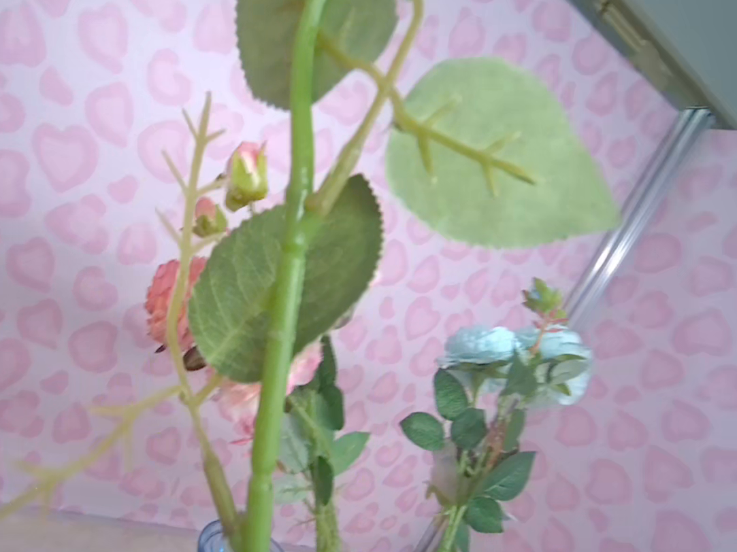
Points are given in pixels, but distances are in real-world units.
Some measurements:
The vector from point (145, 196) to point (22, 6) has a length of 22.1 cm.
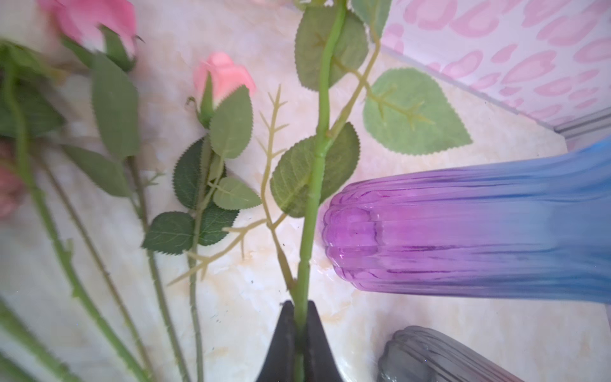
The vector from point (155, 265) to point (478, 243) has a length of 22.5 cm.
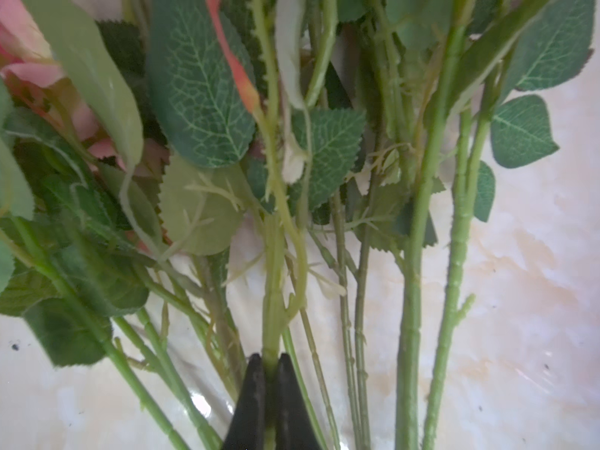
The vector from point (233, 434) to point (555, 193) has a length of 21.0 cm.
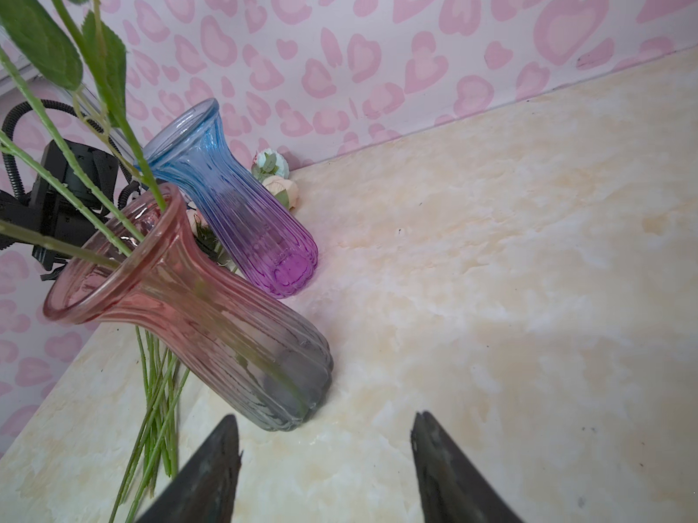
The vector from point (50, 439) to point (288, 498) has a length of 46.7 cm.
